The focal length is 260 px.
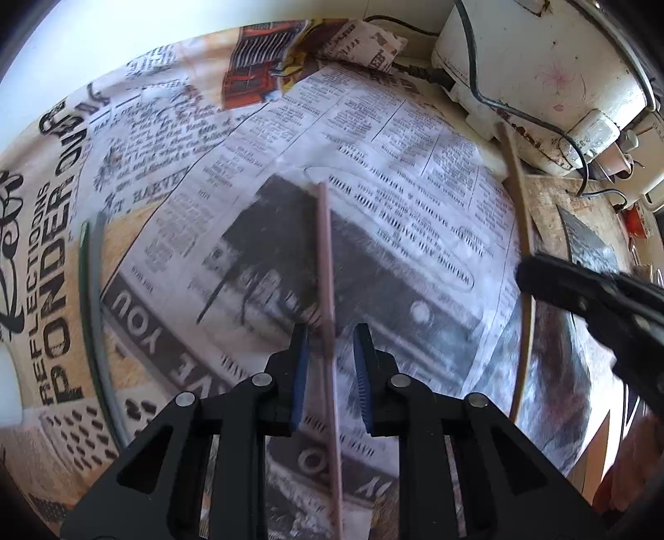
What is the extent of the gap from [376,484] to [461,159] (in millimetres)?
246

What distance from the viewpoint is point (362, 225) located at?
0.147 m

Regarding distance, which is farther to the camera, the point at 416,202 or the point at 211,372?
the point at 416,202

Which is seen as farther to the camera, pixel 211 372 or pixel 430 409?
pixel 211 372

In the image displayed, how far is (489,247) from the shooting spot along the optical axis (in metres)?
0.163

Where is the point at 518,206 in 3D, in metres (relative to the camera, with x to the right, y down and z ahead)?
(0.088, -0.029, 0.096)

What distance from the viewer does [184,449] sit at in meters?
0.046

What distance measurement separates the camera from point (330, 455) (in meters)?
0.107

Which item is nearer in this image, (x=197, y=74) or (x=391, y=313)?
(x=391, y=313)

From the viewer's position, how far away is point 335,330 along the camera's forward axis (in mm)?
128

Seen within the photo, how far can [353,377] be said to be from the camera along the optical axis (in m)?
0.122

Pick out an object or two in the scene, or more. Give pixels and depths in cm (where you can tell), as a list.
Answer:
- white cup [8,386]
- newspaper-print cloth [415,166]: 17.2 cm
- pink chopstick [326,266]: 13.4 cm

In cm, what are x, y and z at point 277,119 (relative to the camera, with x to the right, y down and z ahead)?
(-4.1, -11.2, 16.7)

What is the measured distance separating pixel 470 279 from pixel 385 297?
6.4cm

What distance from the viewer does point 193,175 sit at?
0.142 meters

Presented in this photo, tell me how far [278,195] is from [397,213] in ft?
0.243

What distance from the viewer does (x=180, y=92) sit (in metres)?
0.166

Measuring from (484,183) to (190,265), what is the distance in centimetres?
22.6
